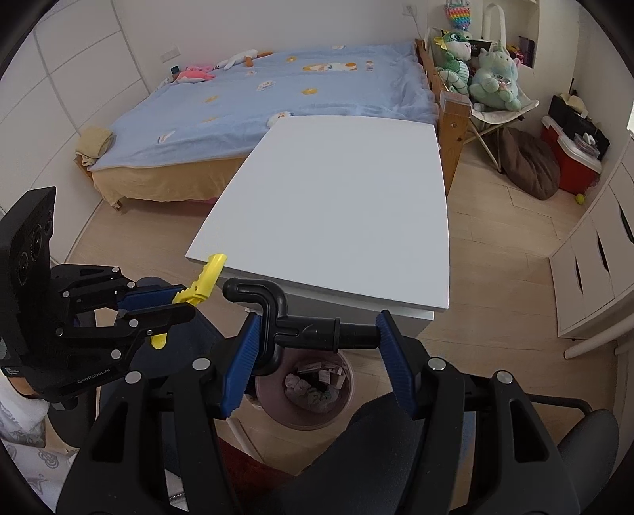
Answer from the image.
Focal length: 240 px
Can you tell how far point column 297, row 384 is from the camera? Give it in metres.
about 0.589 m
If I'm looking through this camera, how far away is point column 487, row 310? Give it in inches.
about 25.5 in
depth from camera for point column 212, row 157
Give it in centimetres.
about 66.4 cm
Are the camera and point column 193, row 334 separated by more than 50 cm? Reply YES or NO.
NO
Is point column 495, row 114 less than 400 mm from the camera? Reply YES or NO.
NO
